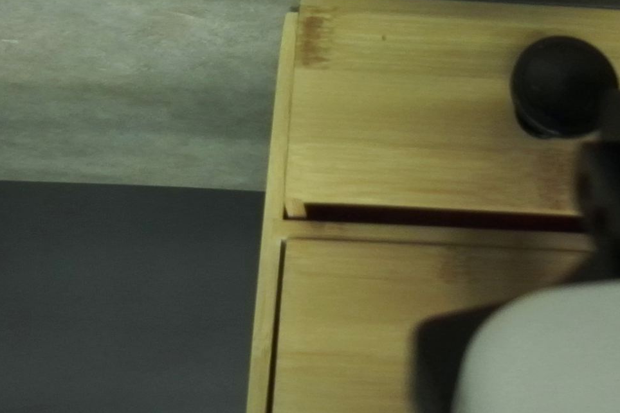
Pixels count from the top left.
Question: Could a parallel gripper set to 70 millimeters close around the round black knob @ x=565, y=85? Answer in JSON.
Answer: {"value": true}

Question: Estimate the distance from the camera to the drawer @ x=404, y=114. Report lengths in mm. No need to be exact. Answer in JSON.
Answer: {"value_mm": 219}

